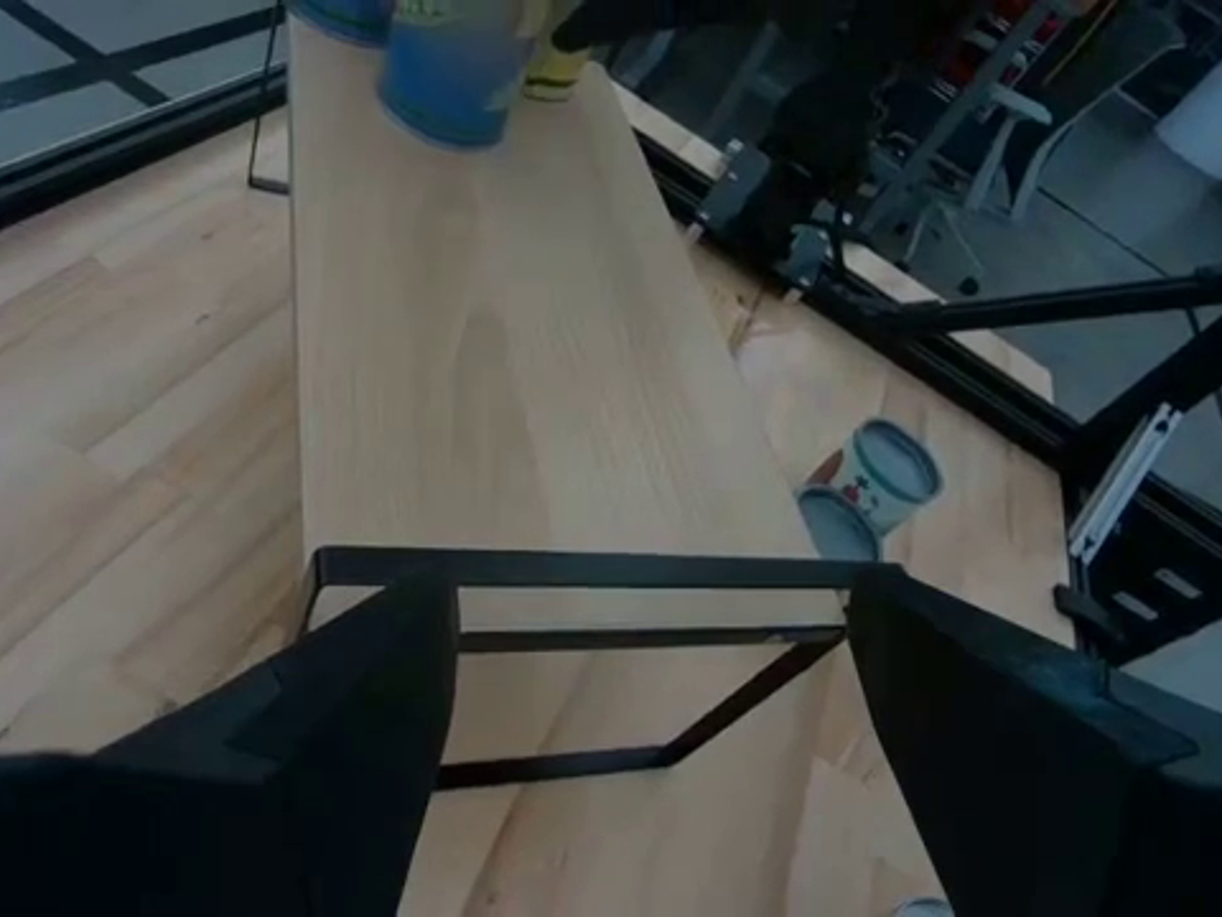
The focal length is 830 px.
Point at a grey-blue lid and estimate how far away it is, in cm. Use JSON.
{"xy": [846, 538], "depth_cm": 49.7}
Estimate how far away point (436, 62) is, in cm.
36.2
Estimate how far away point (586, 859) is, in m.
0.365
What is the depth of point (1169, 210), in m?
4.329
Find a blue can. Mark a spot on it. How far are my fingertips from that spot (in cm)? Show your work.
Where the fingertips would meet: at (670, 611), depth ≈ 11.0 cm
Blue can: at (462, 39), depth ≈ 35.6 cm
Ahead = object depth - fingertip depth = 35.6 - 11.0 = 24.6 cm
Right of the fingertips ≈ -6.7 cm
Down from the fingertips ≈ -20.5 cm
Total distance = √(ahead² + right² + down²) = √(24.6² + (-6.7)² + (-20.5)²) = 32.7 cm
